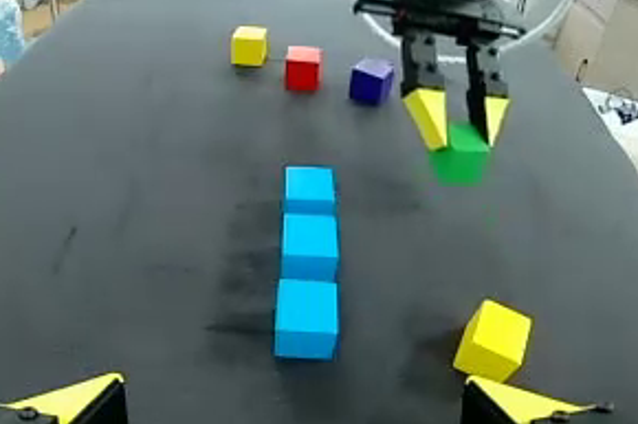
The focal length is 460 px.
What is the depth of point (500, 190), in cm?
34.4
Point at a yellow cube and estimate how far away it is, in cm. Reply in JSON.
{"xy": [498, 330], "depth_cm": 22.0}
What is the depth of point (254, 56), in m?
0.437
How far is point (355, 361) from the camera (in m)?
0.238
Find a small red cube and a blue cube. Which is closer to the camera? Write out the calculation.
Small red cube: pixel (302, 60), depth ≈ 39.9 cm
Blue cube: pixel (306, 304), depth ≈ 22.6 cm
Compare the depths: 22.6 < 39.9
Closer: blue cube
